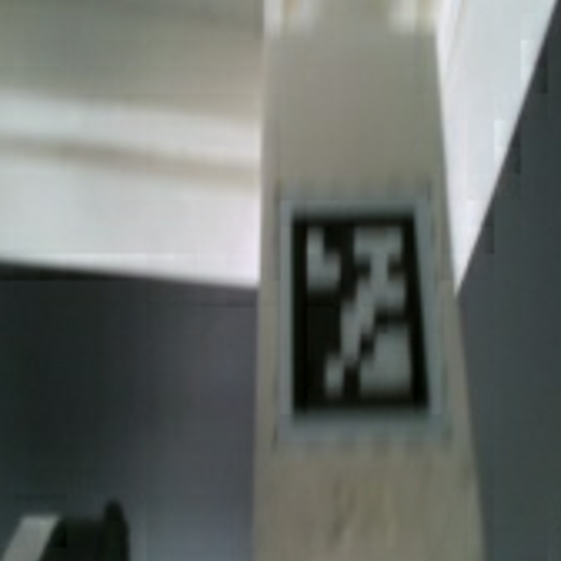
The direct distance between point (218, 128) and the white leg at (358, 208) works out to 49 mm.
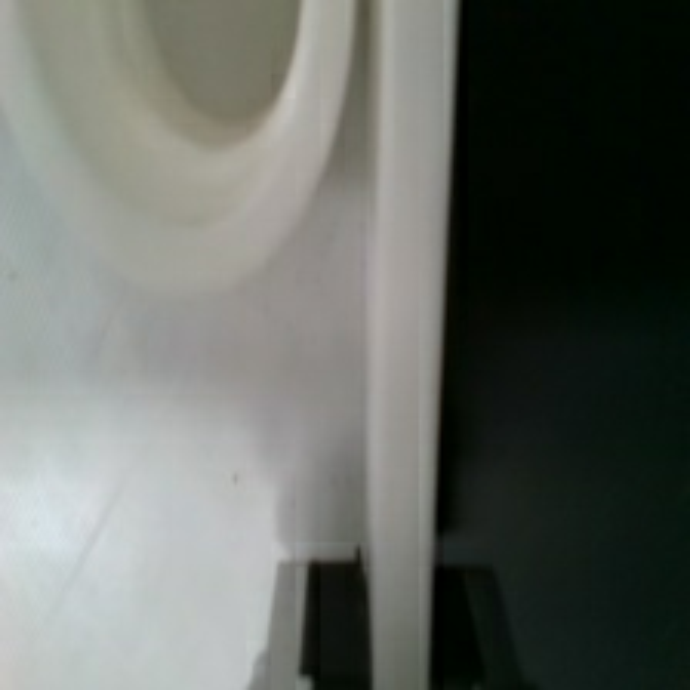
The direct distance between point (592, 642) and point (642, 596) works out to 12 mm.
